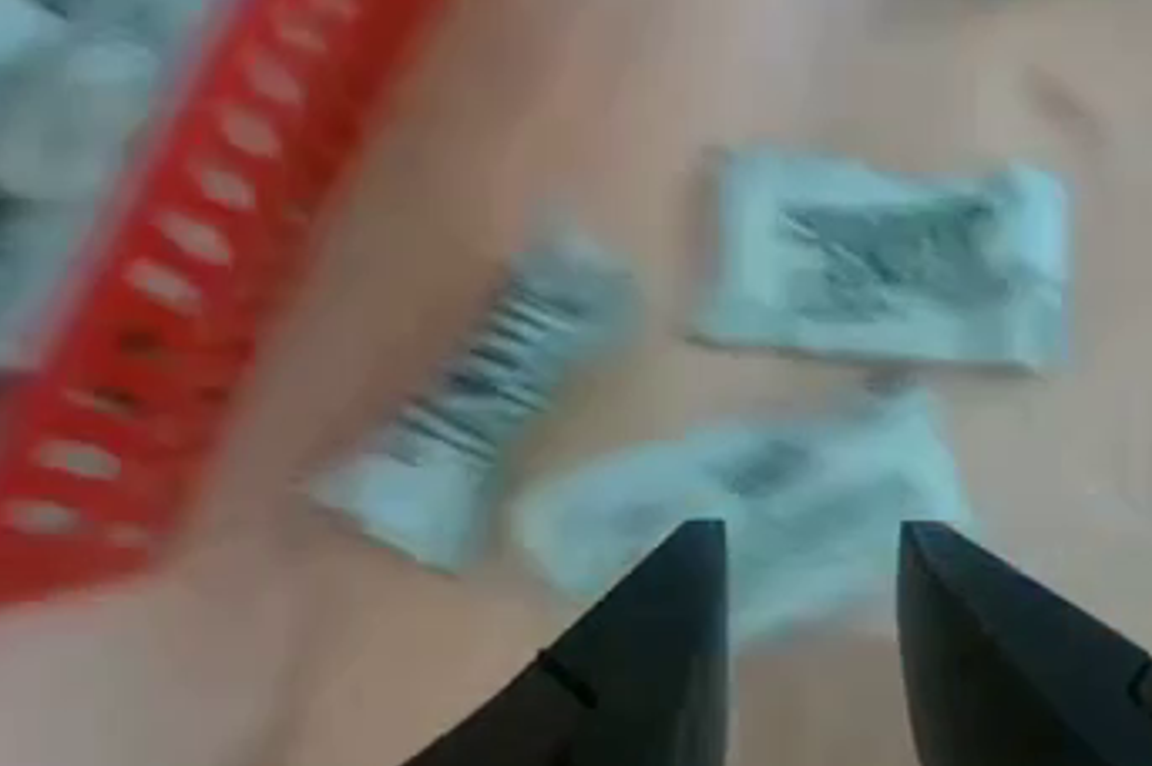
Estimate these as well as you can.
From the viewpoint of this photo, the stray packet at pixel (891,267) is 16.2 centimeters away.
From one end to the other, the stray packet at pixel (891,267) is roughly 5.1 centimeters.
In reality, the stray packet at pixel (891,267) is 2.8 centimeters wide.
